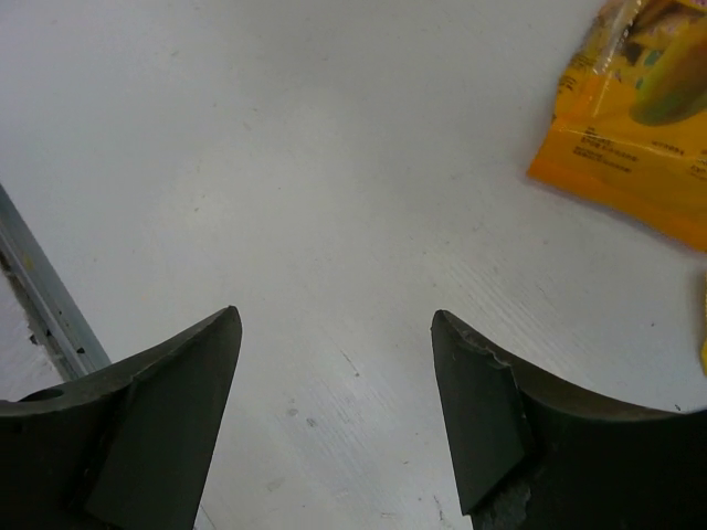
Give me the range from the camera to the orange-yellow bag @ <624, 146>. Report lengths in cm. Just the number.

23

Test item: indicate whether the orange-yellow bag @ <624, 146> is located left or right of the gripper.

right

